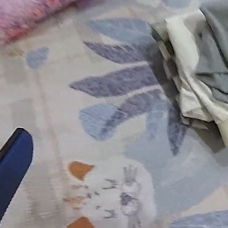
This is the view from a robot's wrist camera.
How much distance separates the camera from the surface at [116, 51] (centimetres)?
around 66.8 centimetres

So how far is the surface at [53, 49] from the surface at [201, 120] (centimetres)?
around 40.4 centimetres

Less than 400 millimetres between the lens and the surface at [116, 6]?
no

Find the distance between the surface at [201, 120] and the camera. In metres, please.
around 0.559 metres

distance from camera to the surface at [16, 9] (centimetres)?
around 61.6 centimetres

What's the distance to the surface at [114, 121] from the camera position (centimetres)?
around 58.5 centimetres

